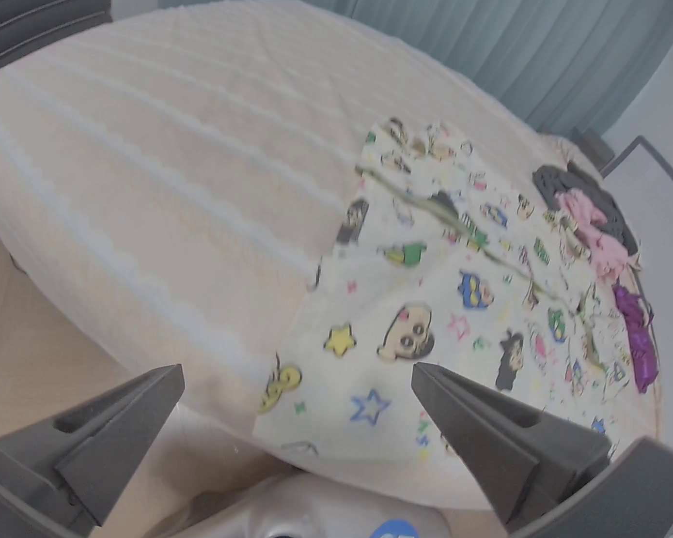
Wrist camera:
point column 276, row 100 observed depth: 27.6 centimetres.
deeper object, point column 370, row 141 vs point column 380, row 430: Point column 370, row 141.
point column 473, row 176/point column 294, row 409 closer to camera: Point column 294, row 409.
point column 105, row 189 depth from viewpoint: 13.9 centimetres.
